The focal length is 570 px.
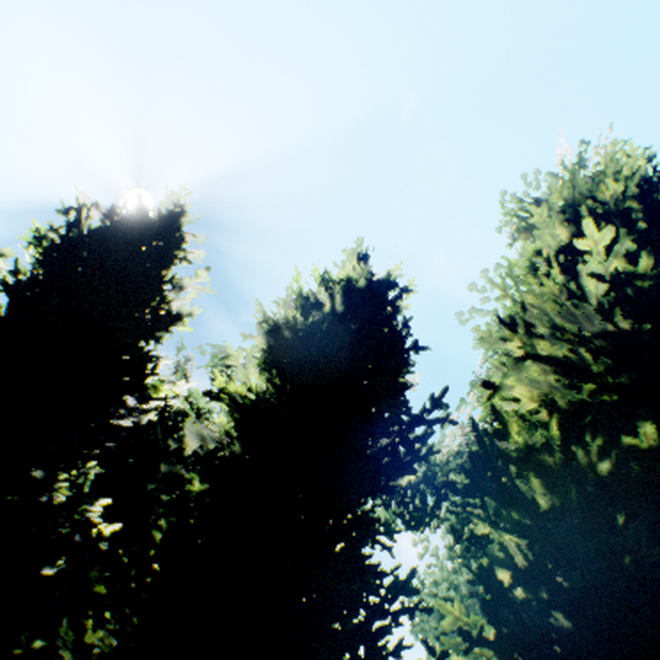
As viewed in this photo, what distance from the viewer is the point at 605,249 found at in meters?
9.73

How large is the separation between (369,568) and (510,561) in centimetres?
163

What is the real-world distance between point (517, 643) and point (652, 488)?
2.22m

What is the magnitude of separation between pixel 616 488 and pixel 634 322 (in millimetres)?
2809

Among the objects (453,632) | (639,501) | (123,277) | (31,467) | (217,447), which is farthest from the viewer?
(453,632)

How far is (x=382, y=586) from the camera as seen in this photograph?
7794 mm

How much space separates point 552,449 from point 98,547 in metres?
5.93

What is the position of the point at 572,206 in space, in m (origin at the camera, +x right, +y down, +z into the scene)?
(4.48, -2.25, 10.54)

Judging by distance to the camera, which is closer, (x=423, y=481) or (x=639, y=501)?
(x=639, y=501)

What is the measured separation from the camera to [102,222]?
13075 mm

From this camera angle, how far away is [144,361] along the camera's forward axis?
33.9ft

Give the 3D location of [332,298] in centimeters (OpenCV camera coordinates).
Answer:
(6, -51, 985)

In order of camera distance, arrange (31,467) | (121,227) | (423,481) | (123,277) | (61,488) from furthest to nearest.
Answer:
(423,481) → (121,227) → (123,277) → (61,488) → (31,467)

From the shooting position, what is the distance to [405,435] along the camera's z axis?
885 cm

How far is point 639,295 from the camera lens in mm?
8000

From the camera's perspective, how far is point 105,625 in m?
6.53

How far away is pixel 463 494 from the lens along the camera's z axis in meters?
6.17

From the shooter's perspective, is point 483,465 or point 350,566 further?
point 350,566

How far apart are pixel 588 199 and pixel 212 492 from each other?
9.15 meters

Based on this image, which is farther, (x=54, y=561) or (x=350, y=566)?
(x=54, y=561)

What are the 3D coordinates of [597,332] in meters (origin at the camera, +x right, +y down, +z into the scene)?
(3.82, 0.05, 7.97)

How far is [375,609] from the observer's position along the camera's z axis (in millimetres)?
6479

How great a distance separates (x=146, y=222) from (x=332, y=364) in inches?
265
